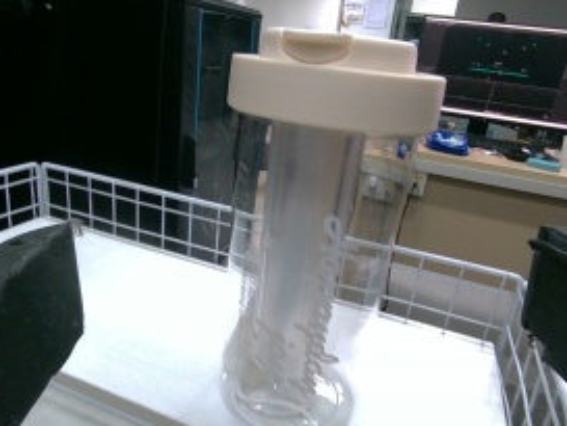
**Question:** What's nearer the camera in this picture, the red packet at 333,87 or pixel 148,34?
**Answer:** Not found

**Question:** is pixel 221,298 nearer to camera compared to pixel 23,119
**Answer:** Yep

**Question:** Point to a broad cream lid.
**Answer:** 333,77

